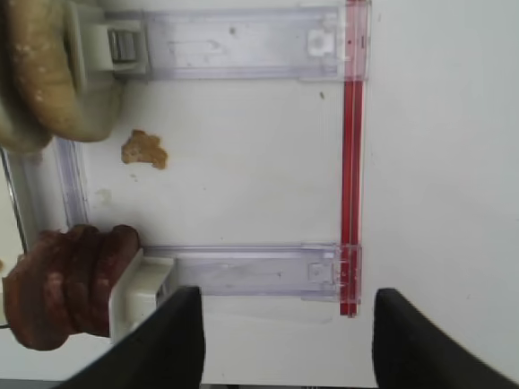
1. On which side, left or right, of the fingers is the meat patties near (63,285)?
left
2. How far ahead along the tool axis is the meat patties near (63,285) from the TCP, in cm?
8.9 centimeters
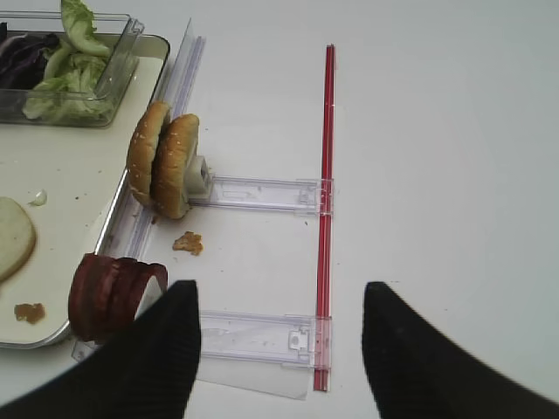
3. On which side, left or right, of the fingers is the crumb?
left
4. How far ahead along the tool axis is the crumb from the TCP, in cm?
23.5 centimeters
